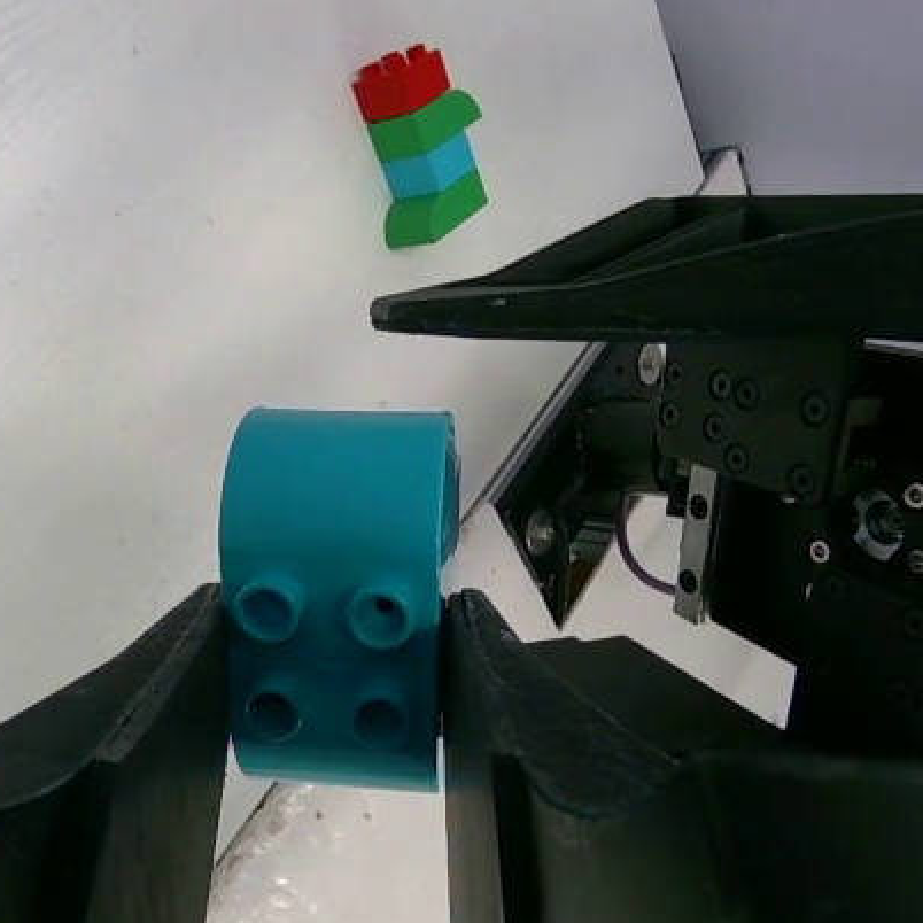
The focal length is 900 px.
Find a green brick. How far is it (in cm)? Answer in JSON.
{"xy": [405, 136], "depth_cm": 41.9}
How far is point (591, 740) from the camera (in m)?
0.084
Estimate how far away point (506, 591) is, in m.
0.543
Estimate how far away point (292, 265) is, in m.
0.409
